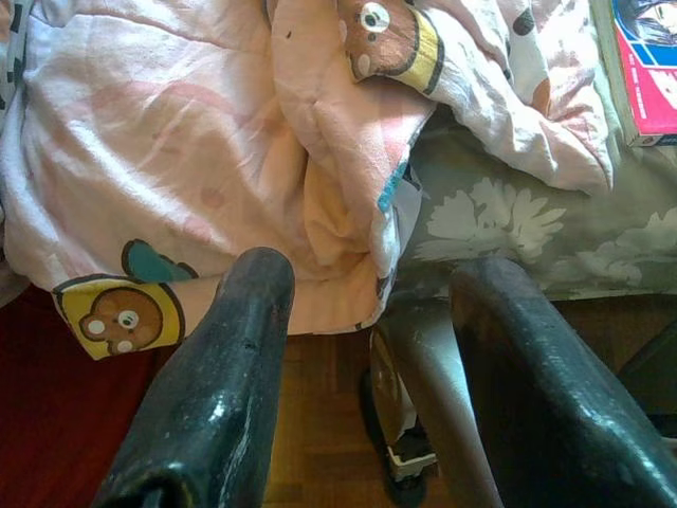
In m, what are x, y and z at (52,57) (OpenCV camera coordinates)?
(-0.173, -0.121, 0.254)

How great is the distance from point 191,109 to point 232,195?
2.16 inches

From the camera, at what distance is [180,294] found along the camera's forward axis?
29.5 centimetres

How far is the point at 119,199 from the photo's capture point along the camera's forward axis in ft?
0.839

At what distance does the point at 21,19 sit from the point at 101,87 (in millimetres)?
63

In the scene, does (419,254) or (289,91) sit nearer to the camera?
(289,91)

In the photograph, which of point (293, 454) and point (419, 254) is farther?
point (293, 454)

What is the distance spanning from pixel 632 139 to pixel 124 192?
1.085 ft

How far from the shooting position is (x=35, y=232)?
0.851ft

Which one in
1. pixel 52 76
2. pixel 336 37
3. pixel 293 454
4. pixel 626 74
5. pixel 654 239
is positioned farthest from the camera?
pixel 293 454

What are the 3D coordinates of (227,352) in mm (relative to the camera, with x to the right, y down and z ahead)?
(-16, 14, 62)

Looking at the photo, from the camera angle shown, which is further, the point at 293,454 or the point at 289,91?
the point at 293,454

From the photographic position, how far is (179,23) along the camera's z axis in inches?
10.32

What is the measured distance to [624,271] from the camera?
0.389 meters

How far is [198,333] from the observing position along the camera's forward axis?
0.223 feet

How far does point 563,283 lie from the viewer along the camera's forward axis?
1.355ft

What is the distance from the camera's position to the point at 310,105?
212mm

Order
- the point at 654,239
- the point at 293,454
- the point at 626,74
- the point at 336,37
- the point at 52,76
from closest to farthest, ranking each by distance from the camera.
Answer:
the point at 336,37, the point at 52,76, the point at 626,74, the point at 654,239, the point at 293,454

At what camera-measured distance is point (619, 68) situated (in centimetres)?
28.8

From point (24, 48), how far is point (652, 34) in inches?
16.33

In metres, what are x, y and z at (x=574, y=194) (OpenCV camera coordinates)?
(0.164, -0.046, 0.297)

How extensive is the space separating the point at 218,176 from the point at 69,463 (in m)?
0.467
